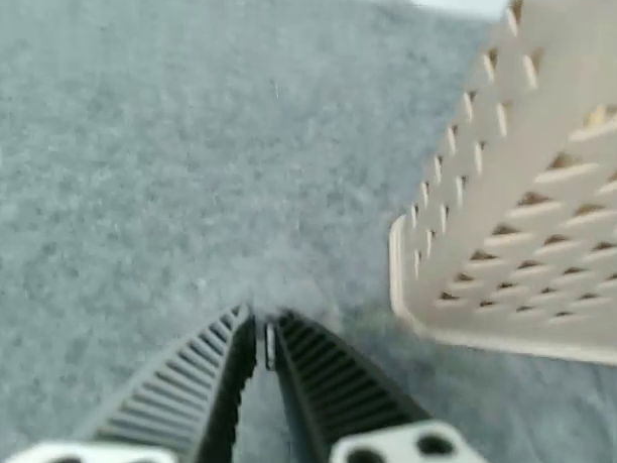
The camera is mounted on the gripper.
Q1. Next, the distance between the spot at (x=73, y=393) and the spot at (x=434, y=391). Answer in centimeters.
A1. 14.1 cm

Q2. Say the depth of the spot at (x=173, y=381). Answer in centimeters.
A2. 8.8 cm

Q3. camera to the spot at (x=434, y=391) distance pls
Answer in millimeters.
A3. 187 mm

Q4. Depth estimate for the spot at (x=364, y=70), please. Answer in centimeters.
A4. 30.1 cm

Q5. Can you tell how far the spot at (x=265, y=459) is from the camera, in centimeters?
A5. 16.9 cm

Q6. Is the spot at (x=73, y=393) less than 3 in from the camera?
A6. No

